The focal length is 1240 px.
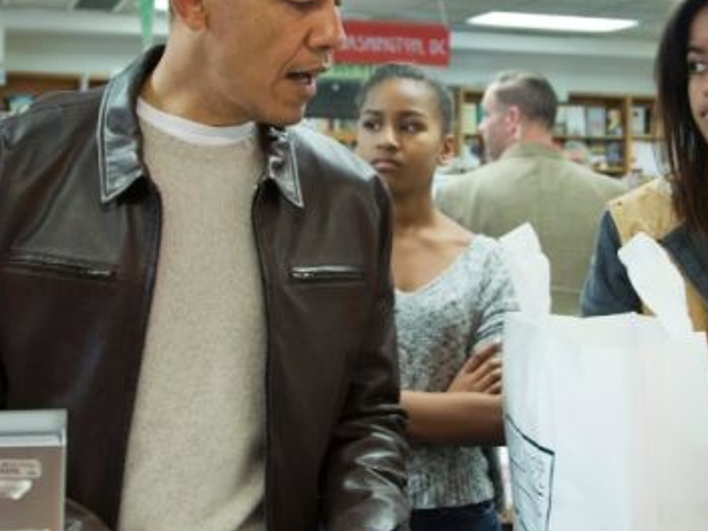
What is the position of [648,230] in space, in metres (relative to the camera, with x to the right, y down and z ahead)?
(0.43, -0.05, 1.82)

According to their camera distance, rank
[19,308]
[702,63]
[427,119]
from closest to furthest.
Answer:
[19,308] < [702,63] < [427,119]

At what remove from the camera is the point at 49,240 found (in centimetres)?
149

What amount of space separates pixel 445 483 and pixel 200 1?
3.37ft

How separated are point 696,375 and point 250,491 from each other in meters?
0.68

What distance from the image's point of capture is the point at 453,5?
440 inches

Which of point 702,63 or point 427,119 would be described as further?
point 427,119

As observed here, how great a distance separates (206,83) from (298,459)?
0.49m

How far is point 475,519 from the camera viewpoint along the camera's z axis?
7.32 feet

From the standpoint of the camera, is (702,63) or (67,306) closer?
(67,306)

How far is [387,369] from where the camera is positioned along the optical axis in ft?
5.47

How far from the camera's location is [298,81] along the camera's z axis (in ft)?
5.09

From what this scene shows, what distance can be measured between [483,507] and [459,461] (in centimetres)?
10

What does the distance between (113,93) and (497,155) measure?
309 centimetres

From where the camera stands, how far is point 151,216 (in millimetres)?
1531

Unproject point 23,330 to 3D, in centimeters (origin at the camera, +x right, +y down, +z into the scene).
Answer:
(-40, 8, 148)

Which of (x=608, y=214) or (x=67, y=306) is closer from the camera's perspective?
(x=67, y=306)

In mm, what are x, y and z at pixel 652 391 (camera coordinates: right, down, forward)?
(259, 109, 1069)

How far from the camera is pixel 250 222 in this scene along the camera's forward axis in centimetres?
160

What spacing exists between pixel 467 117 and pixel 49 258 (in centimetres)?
1254

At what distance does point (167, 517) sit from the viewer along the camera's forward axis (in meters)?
1.52

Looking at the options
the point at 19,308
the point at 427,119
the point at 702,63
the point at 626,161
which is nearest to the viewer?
the point at 19,308

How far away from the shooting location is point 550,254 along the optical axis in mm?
3822
